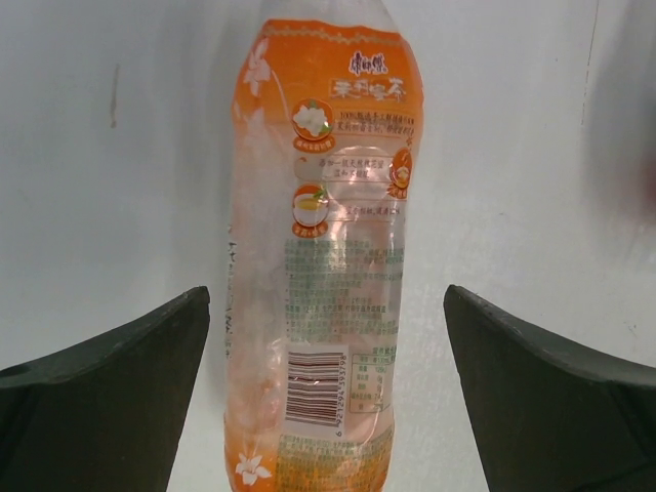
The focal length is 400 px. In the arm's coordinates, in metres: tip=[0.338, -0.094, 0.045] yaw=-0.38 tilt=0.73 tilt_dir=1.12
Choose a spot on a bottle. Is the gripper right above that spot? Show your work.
Bottle: pixel (329, 117)
Where the gripper would land: (326, 296)
Gap right in the picture ~ 0.001 m
Gap up in the picture ~ 0.061 m
Picture right, in the arm's axes = (cos(yaw), sin(yaw)) = (cos(-0.38), sin(-0.38)) = (0.929, -0.371)
Picture up, in the arm's axes = (-sin(yaw), cos(yaw)) = (0.371, 0.929)
Move = gap right * picture right + gap up * picture up = 0.001 * (0.929, -0.371) + 0.061 * (0.371, 0.929) = (0.024, 0.056) m
New position = tip + move = (0.338, -0.094) + (0.024, 0.056) = (0.362, -0.038) m
Distance to move = sqrt(0.024**2 + 0.056**2) = 0.061 m
Lined up (within 0.02 m)? 0.061 >= 0.02, so no
